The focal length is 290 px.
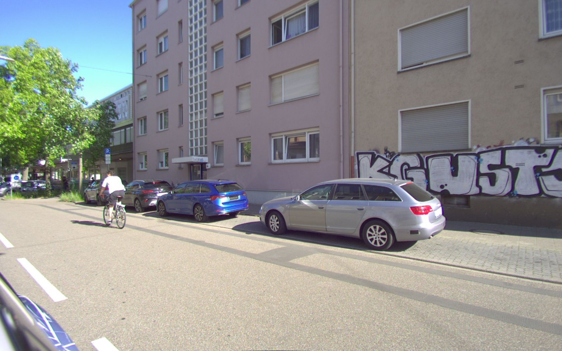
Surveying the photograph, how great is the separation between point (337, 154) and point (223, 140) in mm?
7295

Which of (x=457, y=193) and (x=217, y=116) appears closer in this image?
(x=457, y=193)

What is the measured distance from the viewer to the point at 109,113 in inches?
983

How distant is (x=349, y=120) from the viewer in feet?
37.0

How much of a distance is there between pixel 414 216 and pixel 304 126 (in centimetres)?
764

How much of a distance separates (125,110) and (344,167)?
83.2 m

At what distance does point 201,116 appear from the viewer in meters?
18.4

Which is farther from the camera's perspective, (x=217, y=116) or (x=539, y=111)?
(x=217, y=116)

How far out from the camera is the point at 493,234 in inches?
284

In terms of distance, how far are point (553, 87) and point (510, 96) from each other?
0.86m

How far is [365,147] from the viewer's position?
10.9m

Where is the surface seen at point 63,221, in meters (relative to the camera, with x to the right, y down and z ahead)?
(-8.10, 1.74, 11.08)

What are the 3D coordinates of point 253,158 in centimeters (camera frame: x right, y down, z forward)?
(-116, -79, 1478)

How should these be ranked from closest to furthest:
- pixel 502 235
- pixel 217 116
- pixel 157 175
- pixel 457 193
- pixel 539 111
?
pixel 502 235 < pixel 539 111 < pixel 457 193 < pixel 217 116 < pixel 157 175

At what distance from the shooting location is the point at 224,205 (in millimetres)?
10041

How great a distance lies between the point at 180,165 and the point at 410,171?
14.9 m

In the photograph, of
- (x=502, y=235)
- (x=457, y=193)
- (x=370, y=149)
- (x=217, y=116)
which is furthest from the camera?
(x=217, y=116)

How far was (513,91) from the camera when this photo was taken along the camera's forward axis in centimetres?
804

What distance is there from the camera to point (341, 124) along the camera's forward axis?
11368mm

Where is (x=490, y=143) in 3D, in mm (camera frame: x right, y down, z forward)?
(6135, -872, 8380)

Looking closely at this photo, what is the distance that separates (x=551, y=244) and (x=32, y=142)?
3272 cm

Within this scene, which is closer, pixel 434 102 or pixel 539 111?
pixel 539 111

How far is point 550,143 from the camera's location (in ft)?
24.9
